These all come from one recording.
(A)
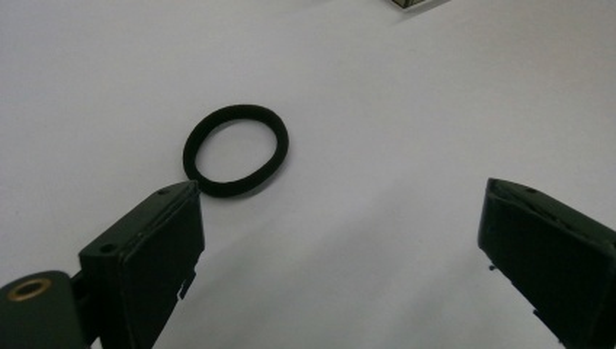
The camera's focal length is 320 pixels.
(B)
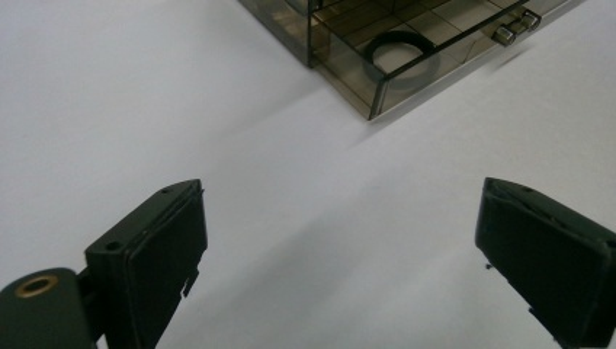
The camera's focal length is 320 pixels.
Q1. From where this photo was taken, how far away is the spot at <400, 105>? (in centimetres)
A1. From where the picture was taken, the spot at <400, 105> is about 18.7 cm away.

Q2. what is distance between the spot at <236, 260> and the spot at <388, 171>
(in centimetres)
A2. The distance separating the spot at <236, 260> and the spot at <388, 171> is roughly 8.7 cm.

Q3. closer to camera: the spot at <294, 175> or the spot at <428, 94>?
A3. Looking at the spot at <294, 175> and the spot at <428, 94>, the camera sits closer to the spot at <294, 175>.

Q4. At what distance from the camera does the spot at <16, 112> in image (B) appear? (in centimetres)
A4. The distance between the camera and the spot at <16, 112> in image (B) comes out to 18.3 cm.

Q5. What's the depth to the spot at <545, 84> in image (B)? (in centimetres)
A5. The scene depth at the spot at <545, 84> in image (B) is 19.6 cm.

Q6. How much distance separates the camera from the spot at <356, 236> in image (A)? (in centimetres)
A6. From where the picture was taken, the spot at <356, 236> in image (A) is about 12.8 cm away.

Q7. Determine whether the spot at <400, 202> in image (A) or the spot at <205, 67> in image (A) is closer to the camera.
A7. Between the spot at <400, 202> in image (A) and the spot at <205, 67> in image (A), the lens is nearest to the spot at <400, 202> in image (A).

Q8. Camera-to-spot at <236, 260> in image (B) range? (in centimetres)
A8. From the look of it, the spot at <236, 260> in image (B) is 14.0 cm from the camera.

